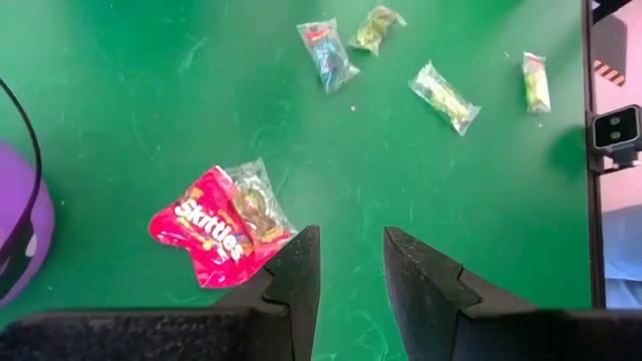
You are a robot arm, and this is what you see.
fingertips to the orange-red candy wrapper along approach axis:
0.115 m
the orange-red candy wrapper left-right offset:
0.081 m to the left
